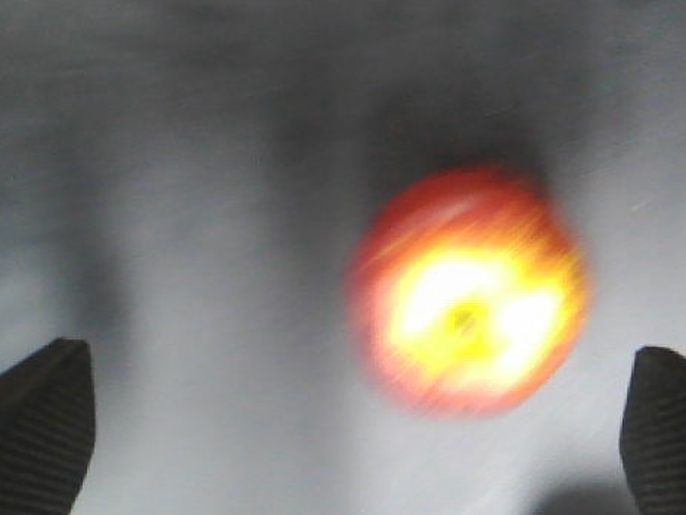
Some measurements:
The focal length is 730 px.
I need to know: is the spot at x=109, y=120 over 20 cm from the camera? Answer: Yep.
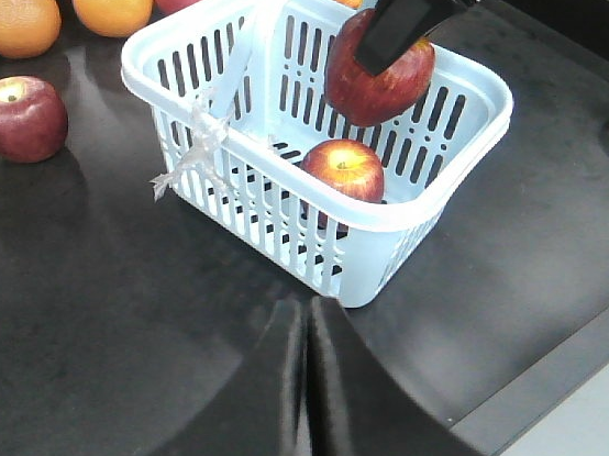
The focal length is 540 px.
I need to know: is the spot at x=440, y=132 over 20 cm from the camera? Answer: Yep.
